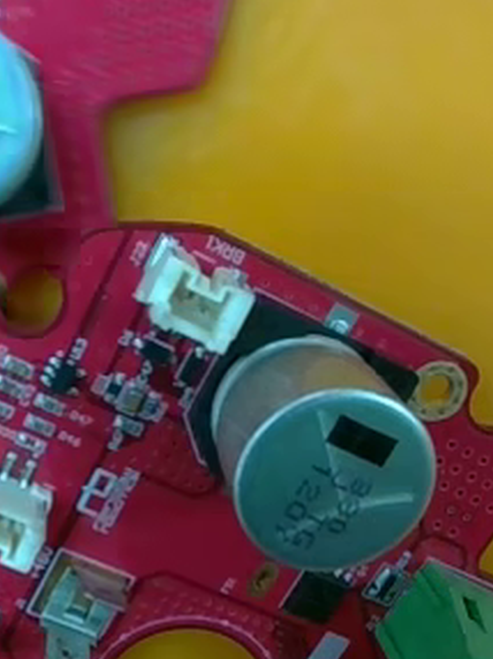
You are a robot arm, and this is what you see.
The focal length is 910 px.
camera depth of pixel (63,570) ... 9 centimeters.
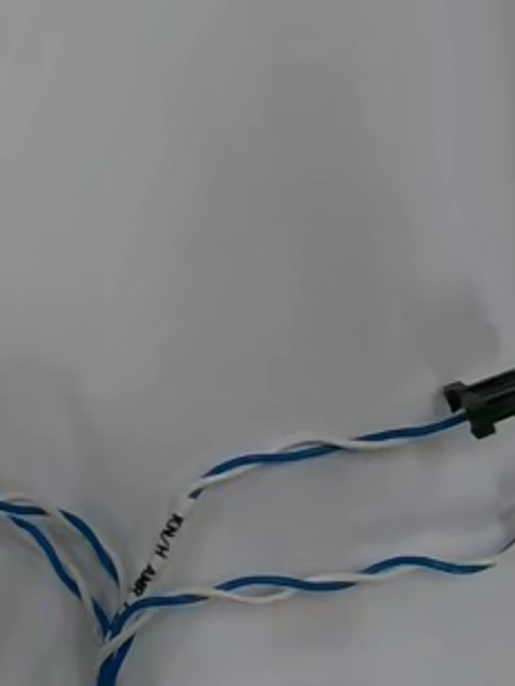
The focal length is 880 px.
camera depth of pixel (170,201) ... 11 centimeters.
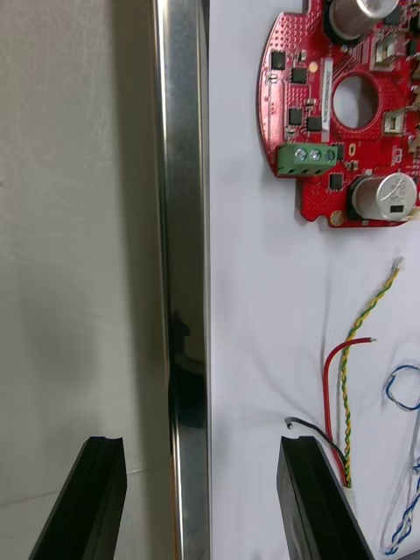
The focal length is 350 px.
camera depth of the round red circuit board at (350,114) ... 14 centimeters.
